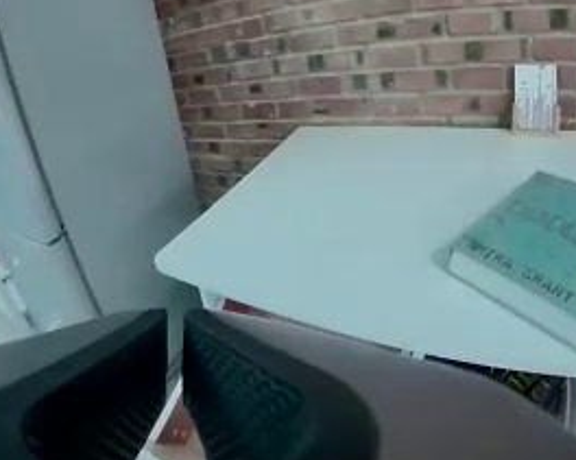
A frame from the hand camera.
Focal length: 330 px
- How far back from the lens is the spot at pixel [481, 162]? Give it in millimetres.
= 583
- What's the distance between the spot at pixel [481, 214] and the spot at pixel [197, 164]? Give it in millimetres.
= 836
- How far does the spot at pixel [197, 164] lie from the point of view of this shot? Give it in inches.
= 41.3
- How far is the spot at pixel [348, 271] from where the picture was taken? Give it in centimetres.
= 40.2
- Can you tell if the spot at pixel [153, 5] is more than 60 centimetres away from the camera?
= Yes
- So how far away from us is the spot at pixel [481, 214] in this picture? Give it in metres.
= 0.460
